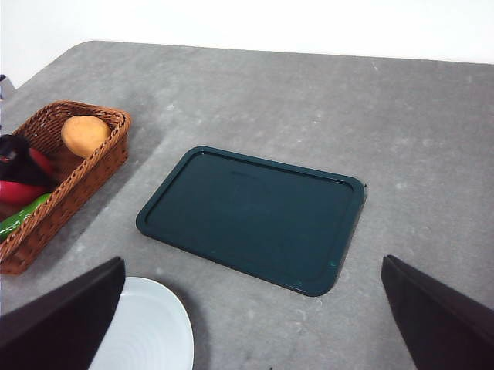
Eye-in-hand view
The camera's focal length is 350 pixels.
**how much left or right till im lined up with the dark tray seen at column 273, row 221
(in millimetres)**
For the dark tray seen at column 273, row 221: 24 mm right.

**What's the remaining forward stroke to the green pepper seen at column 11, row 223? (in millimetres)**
Looks like 295 mm.

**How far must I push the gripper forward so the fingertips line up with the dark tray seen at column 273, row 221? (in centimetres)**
27 cm along the approach axis.

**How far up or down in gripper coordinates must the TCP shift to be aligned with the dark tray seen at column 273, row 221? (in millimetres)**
For the arm to point straight at the dark tray seen at column 273, row 221, its up/down shift in the gripper's own frame is 123 mm down.

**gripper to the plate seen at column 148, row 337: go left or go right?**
Left for the plate seen at column 148, row 337.

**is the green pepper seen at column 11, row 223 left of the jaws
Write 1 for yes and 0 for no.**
1

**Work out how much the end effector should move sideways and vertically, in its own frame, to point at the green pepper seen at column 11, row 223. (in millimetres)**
The sideways and vertical offset from the gripper's axis to the green pepper seen at column 11, row 223 is 310 mm left and 137 mm down.

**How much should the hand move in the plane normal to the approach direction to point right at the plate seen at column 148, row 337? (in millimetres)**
The alignment correction needed for the plate seen at column 148, row 337 in gripper coordinates is 107 mm left and 202 mm down.

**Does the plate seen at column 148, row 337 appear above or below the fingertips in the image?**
The plate seen at column 148, row 337 appears below the fingertips in the image.

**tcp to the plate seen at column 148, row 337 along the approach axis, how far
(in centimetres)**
17 cm.

